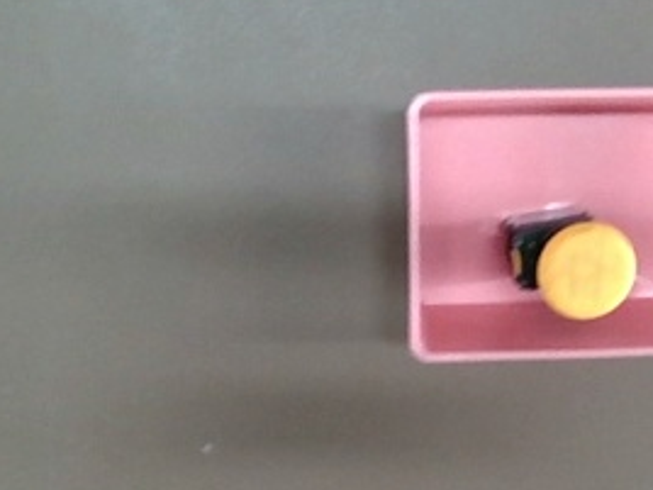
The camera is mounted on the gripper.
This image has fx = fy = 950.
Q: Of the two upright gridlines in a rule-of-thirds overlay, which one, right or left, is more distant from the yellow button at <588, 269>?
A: left
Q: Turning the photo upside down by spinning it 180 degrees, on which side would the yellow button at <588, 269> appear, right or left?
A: left
